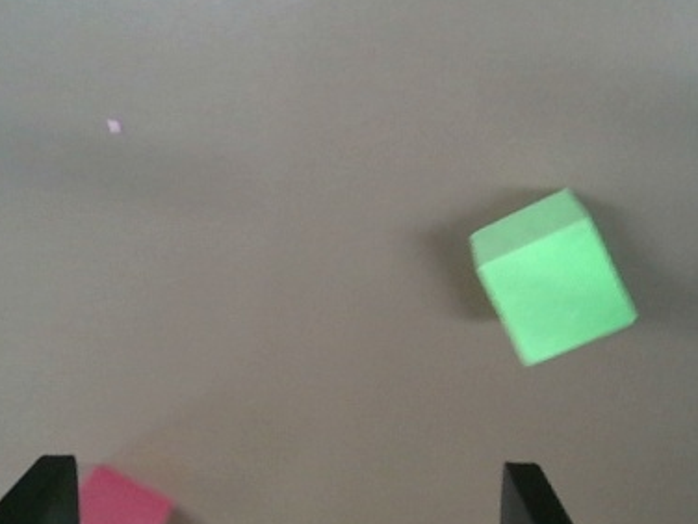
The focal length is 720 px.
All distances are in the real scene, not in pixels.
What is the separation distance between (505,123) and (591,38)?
62 mm

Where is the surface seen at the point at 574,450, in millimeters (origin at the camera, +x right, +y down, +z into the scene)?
(140, 117, 455)

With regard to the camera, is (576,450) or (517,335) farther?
(576,450)

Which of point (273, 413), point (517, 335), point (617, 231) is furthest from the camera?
point (273, 413)

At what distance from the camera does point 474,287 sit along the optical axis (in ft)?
1.404

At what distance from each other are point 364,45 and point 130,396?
0.909 ft

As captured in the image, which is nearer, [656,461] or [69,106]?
[69,106]

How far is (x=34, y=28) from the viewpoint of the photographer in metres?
0.409

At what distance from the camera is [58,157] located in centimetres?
43.4

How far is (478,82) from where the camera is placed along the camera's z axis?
38.8 cm

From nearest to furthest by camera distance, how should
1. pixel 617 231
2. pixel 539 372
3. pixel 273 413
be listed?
pixel 617 231
pixel 539 372
pixel 273 413

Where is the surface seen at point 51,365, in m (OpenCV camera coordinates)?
(-0.201, 0.069, 0.485)

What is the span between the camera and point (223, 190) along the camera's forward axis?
42.8 centimetres

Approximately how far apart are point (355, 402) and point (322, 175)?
0.148 meters

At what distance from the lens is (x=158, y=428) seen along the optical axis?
491 millimetres

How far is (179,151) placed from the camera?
423 millimetres

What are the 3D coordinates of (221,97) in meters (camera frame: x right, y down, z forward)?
(-0.073, -0.095, 0.409)

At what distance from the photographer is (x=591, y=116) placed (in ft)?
1.270

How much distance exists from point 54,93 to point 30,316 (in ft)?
0.496

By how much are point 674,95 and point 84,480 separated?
17.87 inches

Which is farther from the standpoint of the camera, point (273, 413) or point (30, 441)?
point (30, 441)

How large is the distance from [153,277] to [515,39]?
0.259 metres

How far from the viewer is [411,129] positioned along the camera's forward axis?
1.317ft
